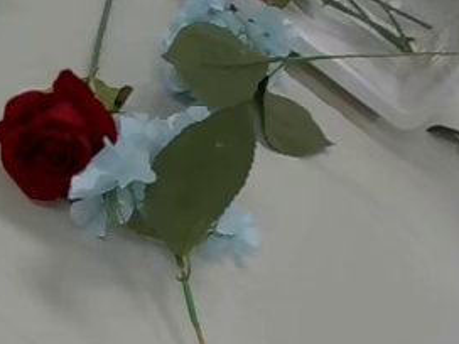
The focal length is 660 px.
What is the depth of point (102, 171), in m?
0.43
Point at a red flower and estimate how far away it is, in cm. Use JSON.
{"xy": [54, 130], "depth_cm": 44.2}
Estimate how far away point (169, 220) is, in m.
0.46
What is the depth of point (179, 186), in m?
0.45
